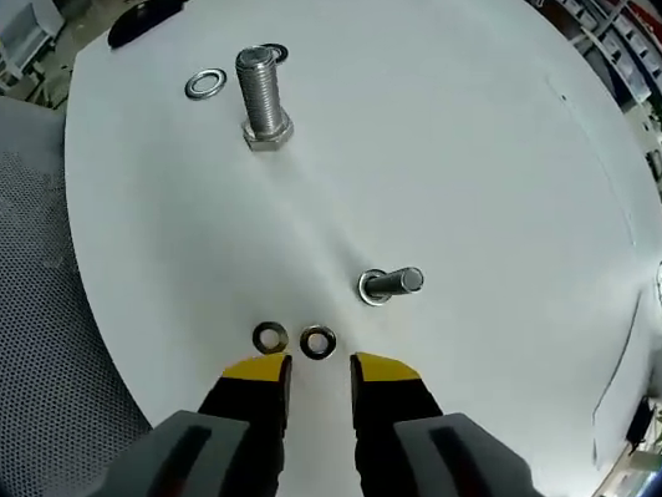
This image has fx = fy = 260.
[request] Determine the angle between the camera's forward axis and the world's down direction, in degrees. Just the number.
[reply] 12
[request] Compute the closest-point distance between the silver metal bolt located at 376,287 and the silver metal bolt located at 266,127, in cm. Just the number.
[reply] 9
